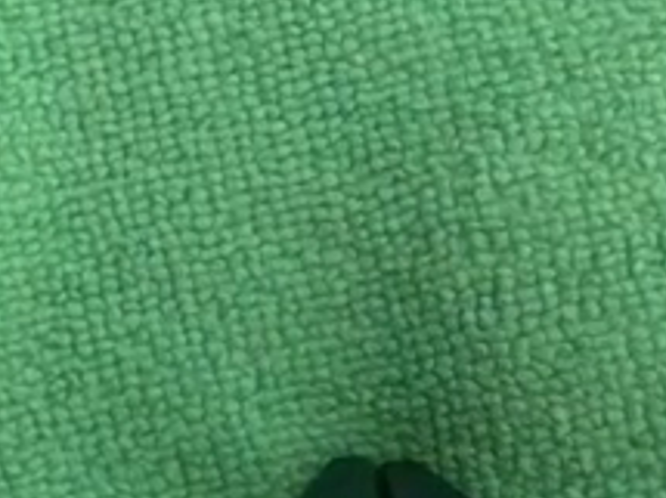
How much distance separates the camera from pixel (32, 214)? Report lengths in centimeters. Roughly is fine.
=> 11cm
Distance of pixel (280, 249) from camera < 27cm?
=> yes
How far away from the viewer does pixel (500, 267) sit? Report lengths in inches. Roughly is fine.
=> 4in
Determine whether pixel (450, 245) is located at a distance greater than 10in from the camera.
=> no
